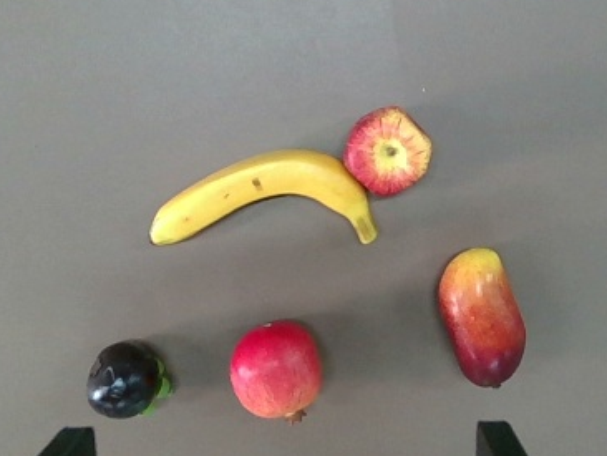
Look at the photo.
If I tell a helper to swap the apple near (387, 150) with the banana, in which direction would they carry the apple across the image, left or right?
Left
If this photo were flipped vertically, top to bottom, would the banana be on the left or right side of the apple?
Left
